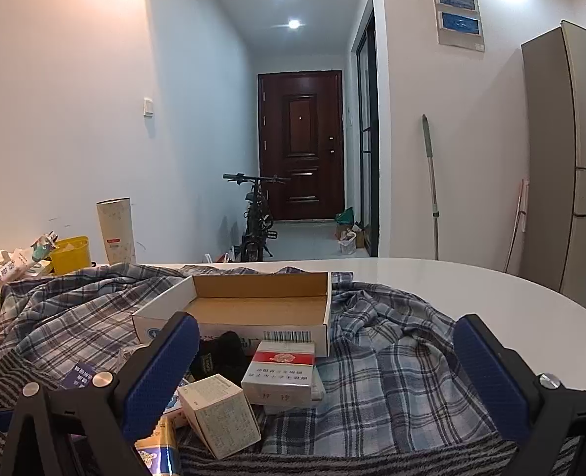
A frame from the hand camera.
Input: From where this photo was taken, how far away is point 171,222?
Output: 1.71 m.
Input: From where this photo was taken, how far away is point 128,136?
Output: 1.21 m.
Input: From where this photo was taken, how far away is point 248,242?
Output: 2.17 m.
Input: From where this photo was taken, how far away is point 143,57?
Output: 1.21 m.
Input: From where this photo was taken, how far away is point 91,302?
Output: 0.43 m.
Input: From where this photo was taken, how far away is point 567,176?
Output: 1.10 m.
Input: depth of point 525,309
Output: 0.37 m.
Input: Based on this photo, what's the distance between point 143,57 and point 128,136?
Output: 0.44 m.
